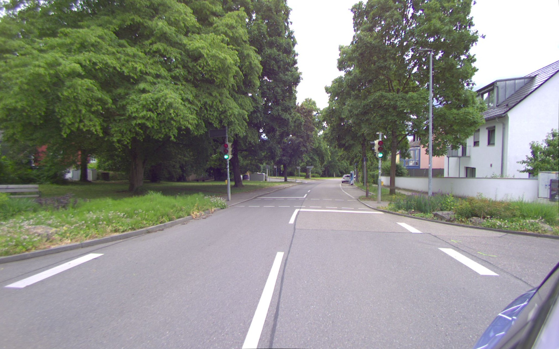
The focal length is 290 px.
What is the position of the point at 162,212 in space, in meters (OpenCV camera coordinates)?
(-3.03, 1.06, 7.72)

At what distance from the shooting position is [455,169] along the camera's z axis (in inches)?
1145

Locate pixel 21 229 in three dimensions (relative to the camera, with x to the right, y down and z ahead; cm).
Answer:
(-465, 102, 529)

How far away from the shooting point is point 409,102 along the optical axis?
1382 centimetres

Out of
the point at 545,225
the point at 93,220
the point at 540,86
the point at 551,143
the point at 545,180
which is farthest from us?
the point at 540,86

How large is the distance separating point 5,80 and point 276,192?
16.8 meters

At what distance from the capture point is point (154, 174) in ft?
115

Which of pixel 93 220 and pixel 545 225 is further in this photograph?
pixel 545 225

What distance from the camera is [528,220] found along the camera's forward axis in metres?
7.48

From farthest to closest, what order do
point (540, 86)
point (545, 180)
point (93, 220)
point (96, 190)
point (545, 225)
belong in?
point (96, 190)
point (540, 86)
point (545, 180)
point (545, 225)
point (93, 220)

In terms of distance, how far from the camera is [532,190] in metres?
13.1

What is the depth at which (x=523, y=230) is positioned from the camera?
718cm

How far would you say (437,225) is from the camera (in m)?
7.98

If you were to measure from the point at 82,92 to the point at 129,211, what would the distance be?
4667 mm

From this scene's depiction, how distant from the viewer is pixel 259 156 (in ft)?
87.0

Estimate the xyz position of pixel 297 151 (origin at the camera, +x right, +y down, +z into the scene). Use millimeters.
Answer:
(3467, -2997, 45526)

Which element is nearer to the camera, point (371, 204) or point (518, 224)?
point (518, 224)

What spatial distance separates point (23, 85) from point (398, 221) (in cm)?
1275

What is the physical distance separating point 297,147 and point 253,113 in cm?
2510

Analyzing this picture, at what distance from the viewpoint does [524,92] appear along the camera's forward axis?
19.1 meters

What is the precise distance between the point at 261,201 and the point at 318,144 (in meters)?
59.0

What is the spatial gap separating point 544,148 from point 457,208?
34.3 ft
